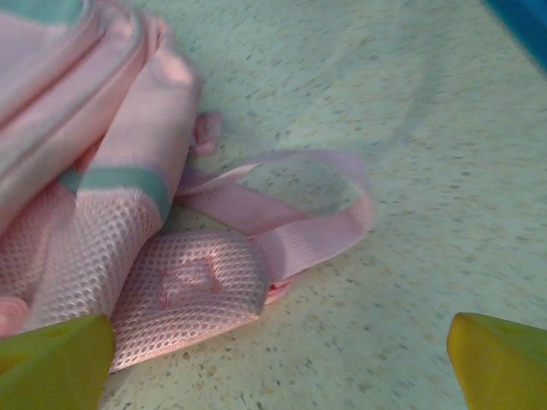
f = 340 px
So how far away from us is the loose strap at (291, 213) in this picture? 18.8 centimetres.
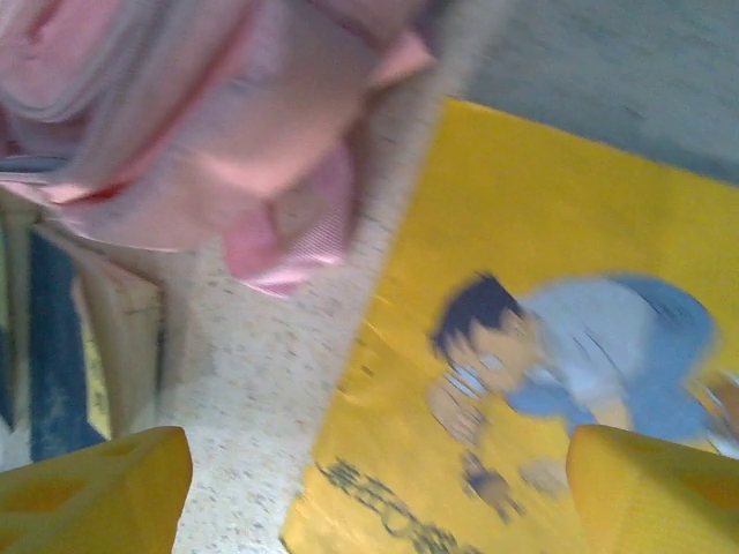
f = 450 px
So how far away from us is the student bag at (174, 128) in this picture? 13.3 centimetres.
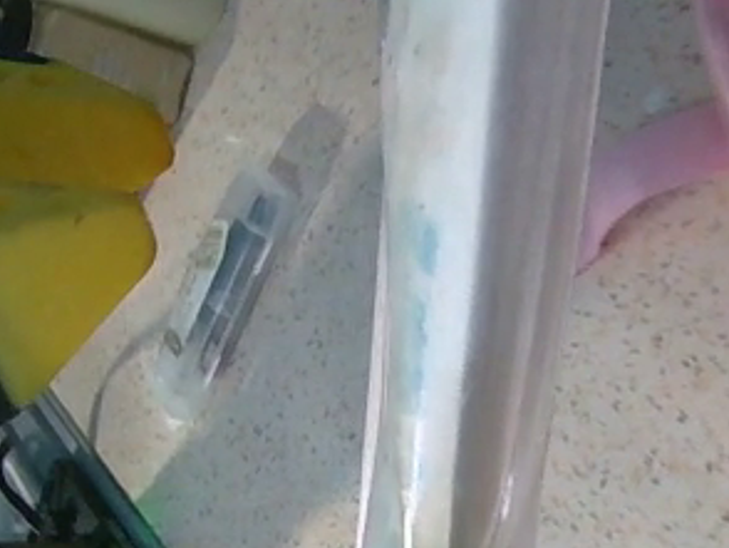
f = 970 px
So how far away from us is pixel (26, 397) in this picture? 17.3 centimetres.
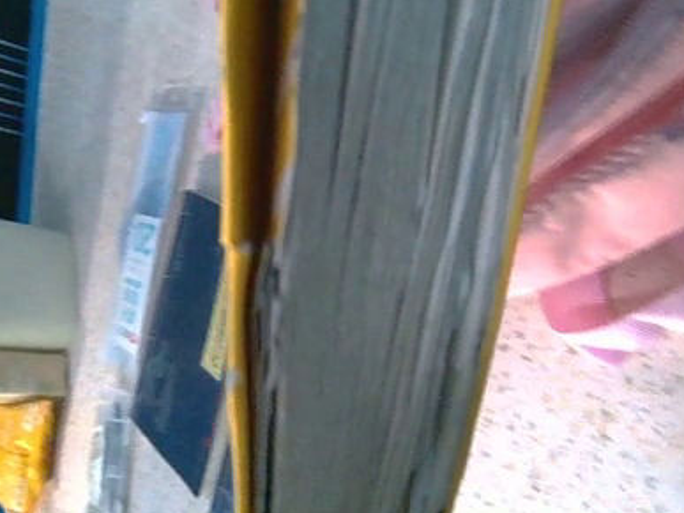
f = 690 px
So how far away from us is the bag at (665, 172) in this picture? 20.8 centimetres.
